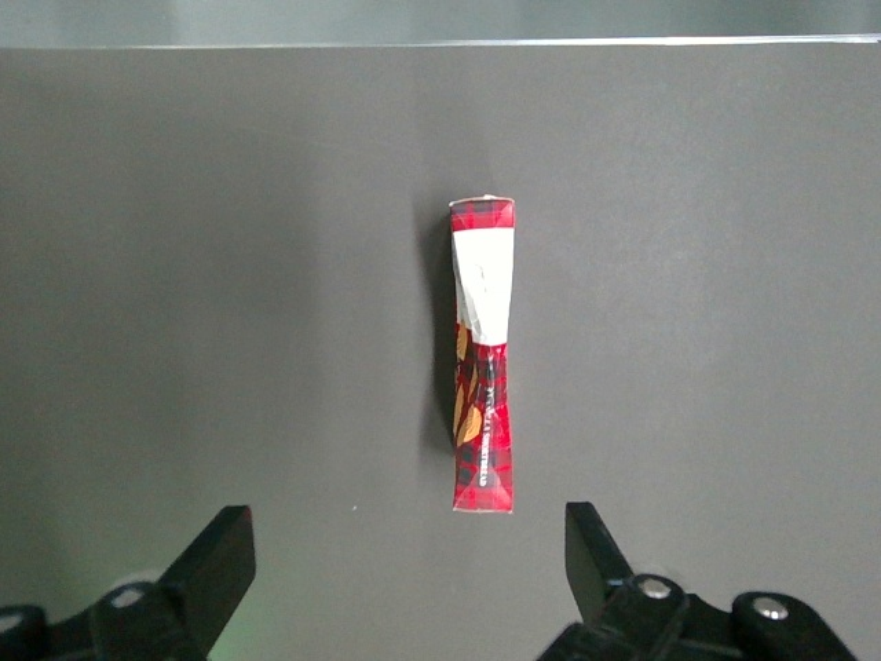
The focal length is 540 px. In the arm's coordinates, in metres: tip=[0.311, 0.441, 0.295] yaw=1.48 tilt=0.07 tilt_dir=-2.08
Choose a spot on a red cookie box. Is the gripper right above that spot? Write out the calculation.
Red cookie box: pixel (483, 361)
Where the gripper would land: (451, 352)
Error right in the image: about 0.026 m
Error up in the image: about 0.011 m
Image right, in the arm's axes = (cos(yaw), sin(yaw)) = (cos(1.48), sin(1.48)) = (0.091, 0.996)
Image up, in the arm's axes = (-sin(yaw), cos(yaw)) = (-0.996, 0.091)
Move = error right * image right + error up * image up = 0.026 * (0.091, 0.996) + 0.011 * (-0.996, 0.091) = (-0.009, 0.027) m
Goal = tip + move = (0.311, 0.441) + (-0.009, 0.027) = (0.302, 0.468) m
Length of the move = sqrt((-0.009)^2 + 0.027^2) = 0.028 m
Lined up (within 0.02 m)? 0.028 >= 0.02, so no
